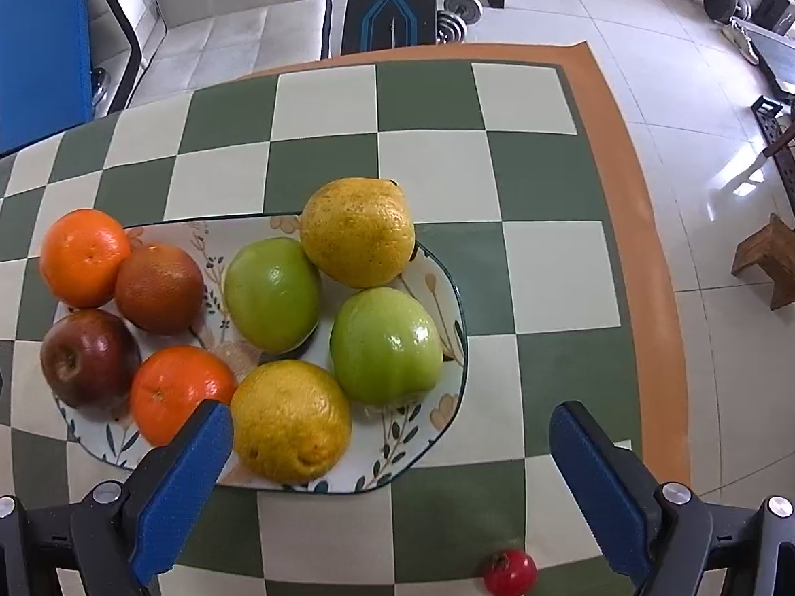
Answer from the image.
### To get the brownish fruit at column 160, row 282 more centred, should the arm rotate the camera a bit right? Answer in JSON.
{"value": "no"}

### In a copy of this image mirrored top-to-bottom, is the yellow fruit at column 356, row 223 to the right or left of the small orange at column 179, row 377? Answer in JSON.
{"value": "right"}

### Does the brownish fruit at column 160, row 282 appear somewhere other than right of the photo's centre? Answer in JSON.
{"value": "yes"}

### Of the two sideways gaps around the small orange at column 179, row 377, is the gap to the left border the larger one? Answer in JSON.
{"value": "no"}

